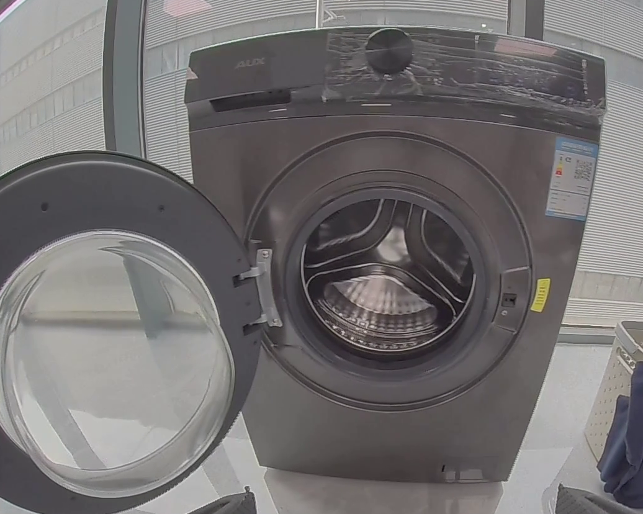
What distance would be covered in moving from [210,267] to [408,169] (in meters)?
0.288

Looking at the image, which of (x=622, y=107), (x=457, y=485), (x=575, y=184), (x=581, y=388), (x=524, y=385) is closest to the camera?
(x=575, y=184)

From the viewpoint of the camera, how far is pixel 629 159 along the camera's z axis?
0.923 m

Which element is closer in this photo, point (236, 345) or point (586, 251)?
point (236, 345)

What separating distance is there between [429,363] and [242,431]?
23.57 inches

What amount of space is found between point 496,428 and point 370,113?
572 millimetres

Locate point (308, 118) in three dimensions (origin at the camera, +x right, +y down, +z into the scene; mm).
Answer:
(-21, -185, 434)

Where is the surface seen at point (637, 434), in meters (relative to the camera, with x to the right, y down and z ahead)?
(0.582, 0.308, 0.352)

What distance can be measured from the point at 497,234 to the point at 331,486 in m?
0.627

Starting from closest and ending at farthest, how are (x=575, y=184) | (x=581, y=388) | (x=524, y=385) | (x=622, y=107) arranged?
(x=575, y=184), (x=524, y=385), (x=581, y=388), (x=622, y=107)

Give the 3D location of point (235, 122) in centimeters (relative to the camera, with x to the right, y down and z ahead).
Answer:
(-12.5, -19.1, 46.3)

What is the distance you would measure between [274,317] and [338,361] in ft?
0.435

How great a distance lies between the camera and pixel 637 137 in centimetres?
89.2

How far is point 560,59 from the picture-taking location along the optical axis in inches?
12.87

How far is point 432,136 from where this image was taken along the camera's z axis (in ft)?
1.312

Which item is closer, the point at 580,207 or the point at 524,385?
the point at 580,207

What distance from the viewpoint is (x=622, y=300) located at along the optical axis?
1.047 m

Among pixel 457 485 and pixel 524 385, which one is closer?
pixel 524 385

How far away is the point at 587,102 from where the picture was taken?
12.67 inches

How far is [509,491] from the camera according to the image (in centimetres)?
50.5

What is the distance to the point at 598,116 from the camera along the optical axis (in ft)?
1.057

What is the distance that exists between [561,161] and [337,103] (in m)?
0.303

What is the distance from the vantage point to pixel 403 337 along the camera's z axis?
552mm
